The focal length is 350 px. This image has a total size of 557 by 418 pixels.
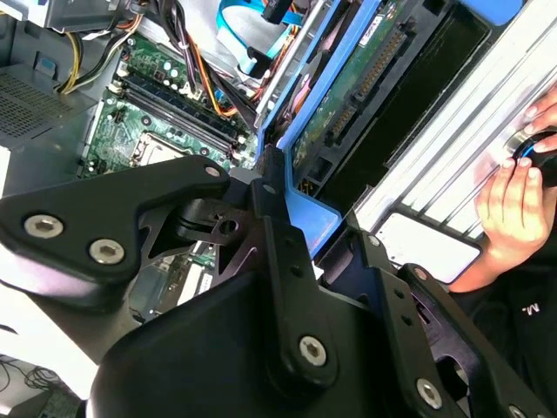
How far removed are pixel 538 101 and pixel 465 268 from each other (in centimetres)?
24.4

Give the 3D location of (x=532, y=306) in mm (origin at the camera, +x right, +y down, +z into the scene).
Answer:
(399, 157, 534)

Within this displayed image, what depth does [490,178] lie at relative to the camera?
443 millimetres

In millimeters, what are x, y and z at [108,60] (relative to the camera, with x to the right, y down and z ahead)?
(-180, -155, 364)

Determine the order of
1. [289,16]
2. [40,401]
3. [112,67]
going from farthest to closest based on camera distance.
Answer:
[40,401] → [112,67] → [289,16]

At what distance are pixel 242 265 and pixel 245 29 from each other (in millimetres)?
336

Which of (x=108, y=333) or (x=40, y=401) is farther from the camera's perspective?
(x=40, y=401)

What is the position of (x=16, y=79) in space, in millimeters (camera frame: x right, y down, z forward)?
(-268, -129, 349)

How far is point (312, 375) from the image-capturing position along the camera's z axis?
6.1cm

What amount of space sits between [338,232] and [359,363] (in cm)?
6.8

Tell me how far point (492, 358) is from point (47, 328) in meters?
0.108

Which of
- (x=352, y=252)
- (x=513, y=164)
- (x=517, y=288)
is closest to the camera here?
(x=352, y=252)

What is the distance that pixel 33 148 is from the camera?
30.5cm

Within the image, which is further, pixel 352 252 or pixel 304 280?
pixel 352 252

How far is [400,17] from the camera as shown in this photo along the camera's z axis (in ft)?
0.369

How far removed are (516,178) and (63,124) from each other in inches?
19.74

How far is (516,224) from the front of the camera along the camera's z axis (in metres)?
0.422

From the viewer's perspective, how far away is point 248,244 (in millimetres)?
101

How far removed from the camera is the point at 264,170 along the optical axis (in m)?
0.140

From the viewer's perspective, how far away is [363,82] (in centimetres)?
12.2

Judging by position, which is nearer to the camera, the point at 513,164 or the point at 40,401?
the point at 513,164

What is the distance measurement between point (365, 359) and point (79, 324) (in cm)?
6.1

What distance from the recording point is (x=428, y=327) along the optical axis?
11.1 centimetres
